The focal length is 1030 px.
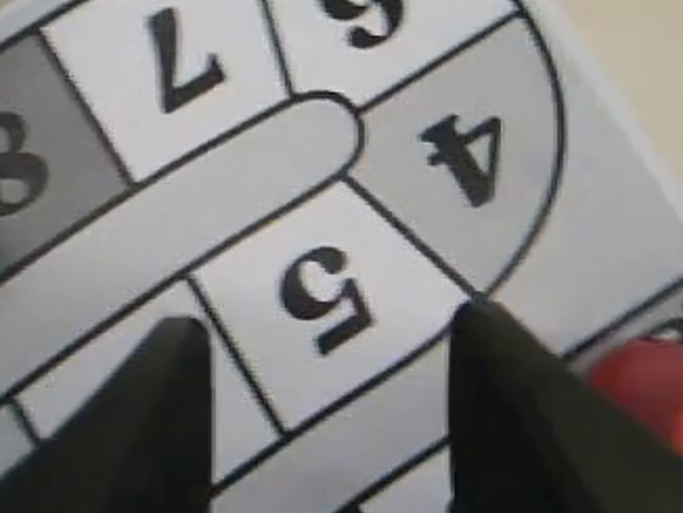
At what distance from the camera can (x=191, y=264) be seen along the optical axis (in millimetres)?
241

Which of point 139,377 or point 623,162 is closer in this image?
point 139,377

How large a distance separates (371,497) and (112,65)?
117 millimetres

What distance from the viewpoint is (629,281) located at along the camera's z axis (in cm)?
25.0

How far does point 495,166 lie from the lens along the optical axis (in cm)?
24.8

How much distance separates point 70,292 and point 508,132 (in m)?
0.110

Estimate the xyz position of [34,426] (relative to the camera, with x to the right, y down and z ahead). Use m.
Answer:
(-0.069, 0.038, 0.237)

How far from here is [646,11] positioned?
253 millimetres

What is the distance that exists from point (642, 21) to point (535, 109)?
0.035 m

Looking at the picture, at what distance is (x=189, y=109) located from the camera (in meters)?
0.242

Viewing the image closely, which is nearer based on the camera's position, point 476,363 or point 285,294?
point 476,363

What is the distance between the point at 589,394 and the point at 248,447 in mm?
154

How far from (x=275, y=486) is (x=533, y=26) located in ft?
0.410

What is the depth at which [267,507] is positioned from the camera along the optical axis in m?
0.241

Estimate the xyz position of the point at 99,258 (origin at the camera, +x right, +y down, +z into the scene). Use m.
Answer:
(-0.056, 0.001, 0.239)

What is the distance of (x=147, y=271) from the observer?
0.787 ft

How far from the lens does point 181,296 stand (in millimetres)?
241

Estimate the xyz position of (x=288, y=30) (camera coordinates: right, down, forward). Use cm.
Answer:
(-1.3, -5.4, 24.5)

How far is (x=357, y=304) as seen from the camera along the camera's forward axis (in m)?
0.244

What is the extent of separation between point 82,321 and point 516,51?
0.399 ft

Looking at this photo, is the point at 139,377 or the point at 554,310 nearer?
the point at 139,377
